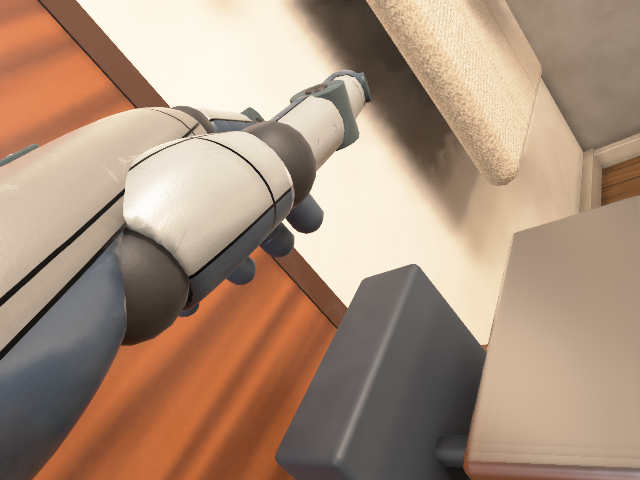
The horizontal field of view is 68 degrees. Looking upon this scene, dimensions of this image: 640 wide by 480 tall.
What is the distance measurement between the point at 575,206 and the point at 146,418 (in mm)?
1779

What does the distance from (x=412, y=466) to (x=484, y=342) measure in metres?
0.844

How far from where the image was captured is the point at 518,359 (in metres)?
0.192

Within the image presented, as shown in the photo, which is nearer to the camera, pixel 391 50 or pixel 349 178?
pixel 349 178

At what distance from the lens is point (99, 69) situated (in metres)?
0.414

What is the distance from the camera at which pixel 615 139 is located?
6.445 feet

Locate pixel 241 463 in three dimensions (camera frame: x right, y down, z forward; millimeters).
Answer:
(-66, 188, 401)

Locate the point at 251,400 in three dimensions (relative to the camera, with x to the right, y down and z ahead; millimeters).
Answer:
(-61, 143, 425)

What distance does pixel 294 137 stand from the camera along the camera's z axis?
111 millimetres

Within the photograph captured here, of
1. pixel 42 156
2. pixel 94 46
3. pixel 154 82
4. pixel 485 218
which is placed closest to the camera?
pixel 42 156

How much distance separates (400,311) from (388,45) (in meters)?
0.973

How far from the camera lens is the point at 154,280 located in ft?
0.260

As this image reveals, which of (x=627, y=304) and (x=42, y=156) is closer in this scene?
(x=42, y=156)

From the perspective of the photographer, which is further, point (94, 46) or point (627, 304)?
point (94, 46)

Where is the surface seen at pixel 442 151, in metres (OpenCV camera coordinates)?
(0.295, -0.213, 1.147)

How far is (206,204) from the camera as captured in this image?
0.287 feet

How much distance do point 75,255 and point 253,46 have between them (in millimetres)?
792

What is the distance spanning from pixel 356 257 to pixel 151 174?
736mm

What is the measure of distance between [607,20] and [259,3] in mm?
1493

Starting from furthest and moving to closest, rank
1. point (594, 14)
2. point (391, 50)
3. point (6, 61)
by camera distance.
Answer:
point (594, 14)
point (391, 50)
point (6, 61)

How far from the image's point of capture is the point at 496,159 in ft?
2.916

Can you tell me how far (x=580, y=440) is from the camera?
0.152m

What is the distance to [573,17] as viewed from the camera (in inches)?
68.98
